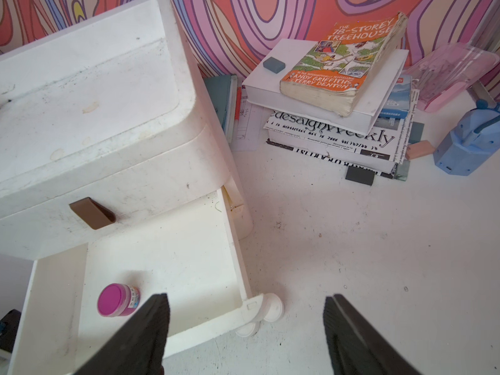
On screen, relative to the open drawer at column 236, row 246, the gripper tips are lower.
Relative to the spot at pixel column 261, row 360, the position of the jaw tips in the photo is higher.
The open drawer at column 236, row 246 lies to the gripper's left.
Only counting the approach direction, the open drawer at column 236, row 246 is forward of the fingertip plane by 11.6 cm.
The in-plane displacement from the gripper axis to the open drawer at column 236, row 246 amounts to 1.9 cm to the left and 6.8 cm down.
